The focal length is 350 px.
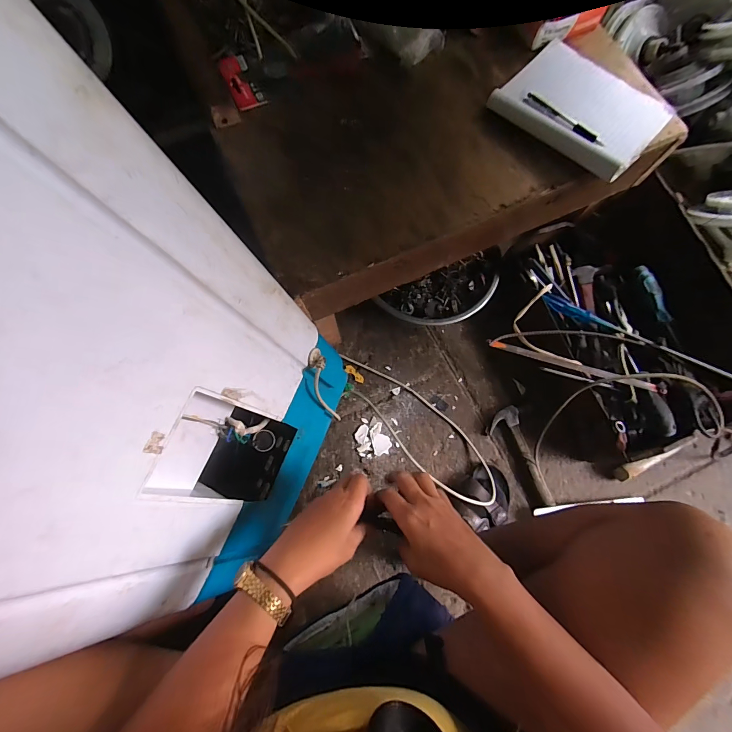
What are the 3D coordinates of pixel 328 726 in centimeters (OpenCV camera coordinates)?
(-3.1, 29.6, 29.0)

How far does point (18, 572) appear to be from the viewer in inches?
9.27

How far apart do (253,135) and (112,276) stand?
1.331ft

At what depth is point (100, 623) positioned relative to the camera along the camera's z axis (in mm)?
304

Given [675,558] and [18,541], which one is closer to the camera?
[18,541]

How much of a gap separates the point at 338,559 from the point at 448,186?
20.10 inches

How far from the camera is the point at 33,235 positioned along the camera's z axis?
19.9 cm

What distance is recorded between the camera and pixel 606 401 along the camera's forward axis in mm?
654

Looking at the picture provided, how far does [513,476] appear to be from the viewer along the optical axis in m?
0.722

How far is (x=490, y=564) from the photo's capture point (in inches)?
13.22

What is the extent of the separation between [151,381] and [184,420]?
91 millimetres

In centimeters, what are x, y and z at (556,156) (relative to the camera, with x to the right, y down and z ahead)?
(27.7, -30.3, 51.1)

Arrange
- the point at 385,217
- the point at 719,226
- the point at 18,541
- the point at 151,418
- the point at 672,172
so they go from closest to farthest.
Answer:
the point at 18,541 < the point at 151,418 < the point at 385,217 < the point at 719,226 < the point at 672,172

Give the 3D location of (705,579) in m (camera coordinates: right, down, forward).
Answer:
(0.288, 0.181, 0.299)

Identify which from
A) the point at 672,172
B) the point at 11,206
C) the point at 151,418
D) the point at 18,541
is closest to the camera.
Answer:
the point at 11,206

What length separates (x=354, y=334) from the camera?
2.652 feet

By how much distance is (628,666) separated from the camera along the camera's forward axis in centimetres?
31.5

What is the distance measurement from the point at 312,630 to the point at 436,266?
23.10 inches

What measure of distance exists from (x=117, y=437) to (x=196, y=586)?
0.243 meters

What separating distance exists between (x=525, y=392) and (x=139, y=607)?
2.350 feet

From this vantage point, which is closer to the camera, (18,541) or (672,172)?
(18,541)

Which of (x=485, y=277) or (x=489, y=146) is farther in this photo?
(x=485, y=277)

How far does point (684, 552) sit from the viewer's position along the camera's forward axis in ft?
1.023
